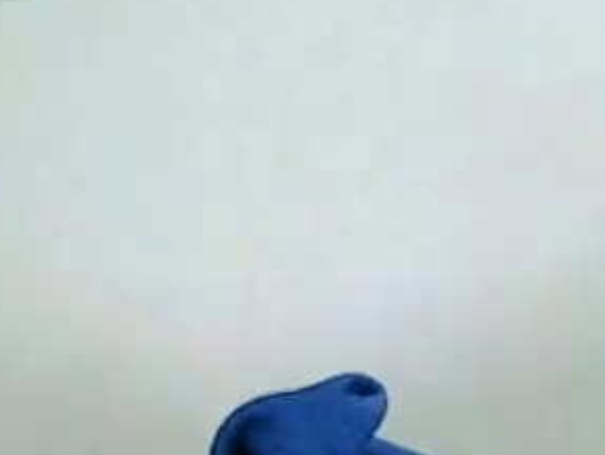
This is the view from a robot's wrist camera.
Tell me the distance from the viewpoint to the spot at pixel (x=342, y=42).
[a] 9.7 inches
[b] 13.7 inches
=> [b]
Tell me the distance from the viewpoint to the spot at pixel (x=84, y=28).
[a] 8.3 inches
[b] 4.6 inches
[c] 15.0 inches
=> [c]
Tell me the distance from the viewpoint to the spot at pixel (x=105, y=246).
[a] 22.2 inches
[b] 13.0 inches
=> [b]
